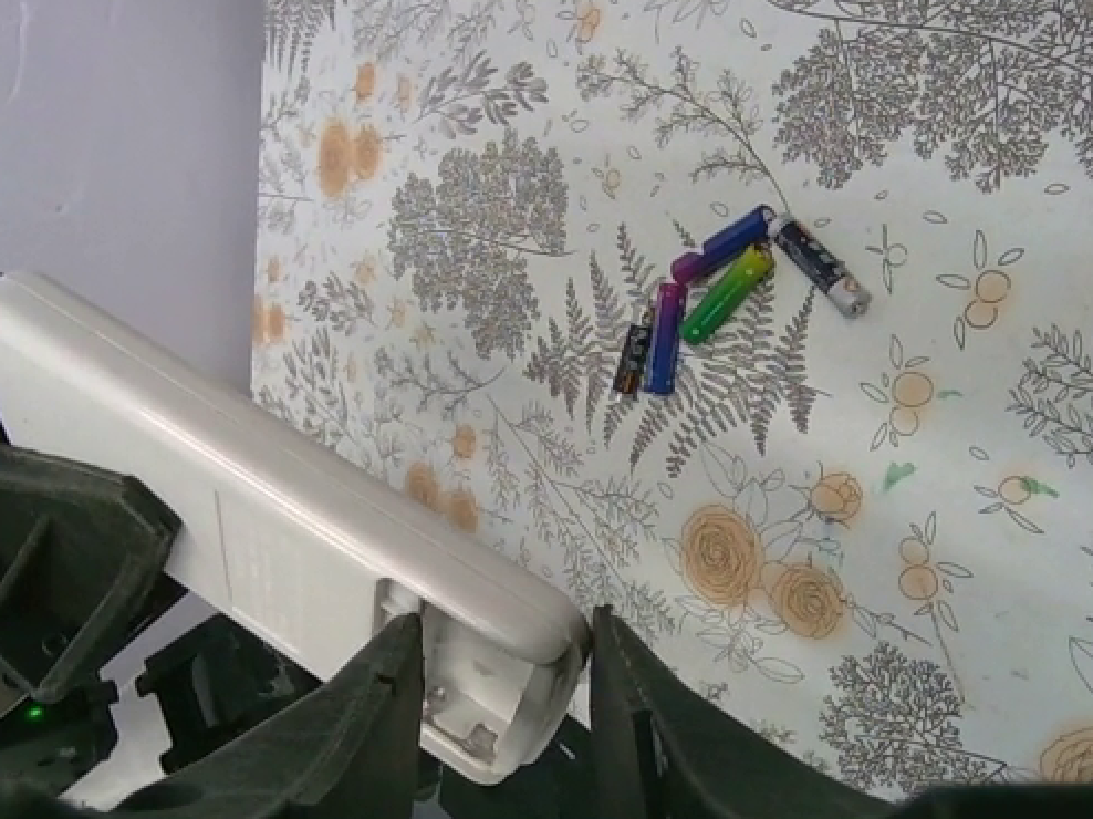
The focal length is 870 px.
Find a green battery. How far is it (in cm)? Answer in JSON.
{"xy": [753, 266], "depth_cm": 29.8}
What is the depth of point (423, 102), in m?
0.453
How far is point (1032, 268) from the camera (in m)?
0.237
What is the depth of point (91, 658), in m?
0.195
